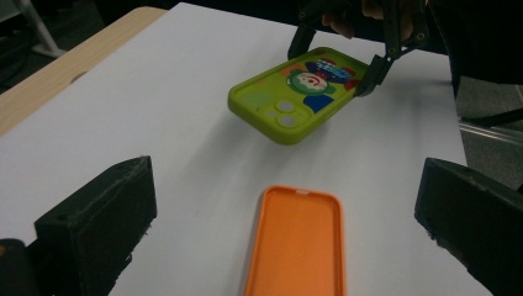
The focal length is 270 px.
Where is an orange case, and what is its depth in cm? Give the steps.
Position in the image: (299, 241)
Endpoints: (254, 240), (343, 240)
Apparent span = 343 − 254 = 89 px
True span ≈ 7.7 cm
Depth = focal length × true span ÷ apparent span = 270 × 7.7 ÷ 89 = 23.4 cm
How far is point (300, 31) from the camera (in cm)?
26.9
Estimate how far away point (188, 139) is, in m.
0.304
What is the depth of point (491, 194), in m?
0.064
